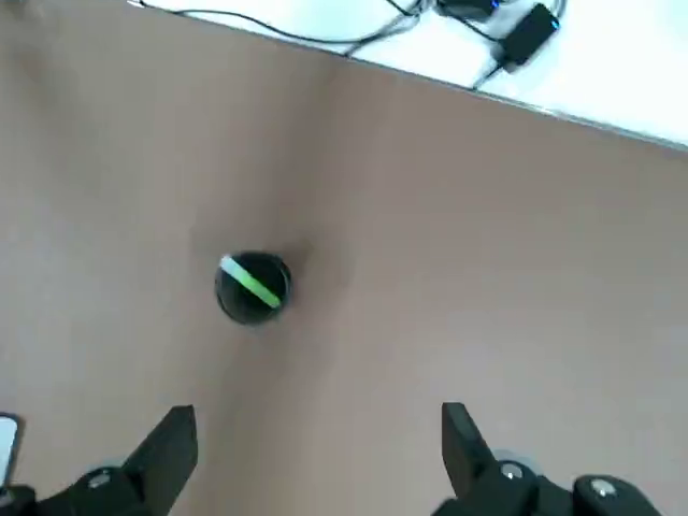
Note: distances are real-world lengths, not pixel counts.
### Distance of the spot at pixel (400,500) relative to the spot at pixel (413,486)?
My estimate is 2.8 cm.

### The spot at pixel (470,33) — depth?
Looks like 61.4 cm.

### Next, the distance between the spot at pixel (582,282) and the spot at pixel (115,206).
Around 68.7 cm.

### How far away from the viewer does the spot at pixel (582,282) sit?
61.7 cm, roughly.

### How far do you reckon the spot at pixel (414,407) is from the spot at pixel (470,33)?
Just about 55.9 cm.

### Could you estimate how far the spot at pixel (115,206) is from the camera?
The spot at pixel (115,206) sits about 58.5 cm away.

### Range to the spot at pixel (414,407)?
60.5 cm.

